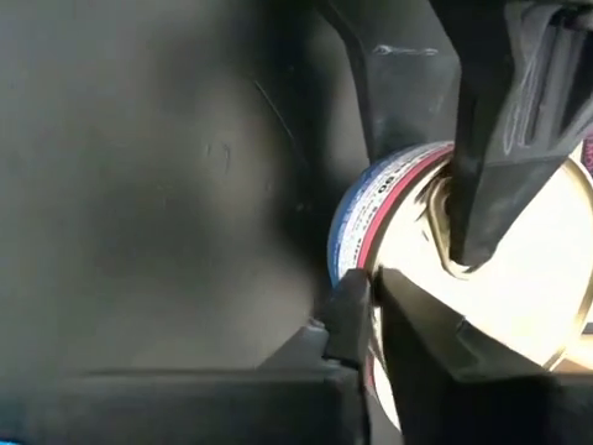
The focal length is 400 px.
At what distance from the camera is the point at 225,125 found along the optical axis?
0.593ft

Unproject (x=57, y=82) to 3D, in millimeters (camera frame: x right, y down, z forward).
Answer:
(-92, -54, 163)

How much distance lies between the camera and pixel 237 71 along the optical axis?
180 millimetres

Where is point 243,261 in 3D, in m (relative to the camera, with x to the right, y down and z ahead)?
(-0.024, 0.018, 0.187)

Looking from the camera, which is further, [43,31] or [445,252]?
[43,31]

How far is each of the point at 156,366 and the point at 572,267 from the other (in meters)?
0.170

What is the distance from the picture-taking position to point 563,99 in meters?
0.085

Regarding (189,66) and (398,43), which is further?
(189,66)

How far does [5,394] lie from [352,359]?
167 mm

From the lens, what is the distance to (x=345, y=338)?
6.8 centimetres

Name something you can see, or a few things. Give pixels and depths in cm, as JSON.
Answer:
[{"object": "held tin", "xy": [496, 291], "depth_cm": 12.5}]

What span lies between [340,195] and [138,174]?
91 mm

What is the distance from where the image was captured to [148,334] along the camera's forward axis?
0.178 meters

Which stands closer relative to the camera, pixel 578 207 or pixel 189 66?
pixel 578 207

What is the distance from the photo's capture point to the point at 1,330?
0.164 meters

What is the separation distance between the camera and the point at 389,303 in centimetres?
9.0

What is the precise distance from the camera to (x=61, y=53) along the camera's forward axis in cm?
16.3

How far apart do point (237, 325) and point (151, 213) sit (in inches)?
2.49
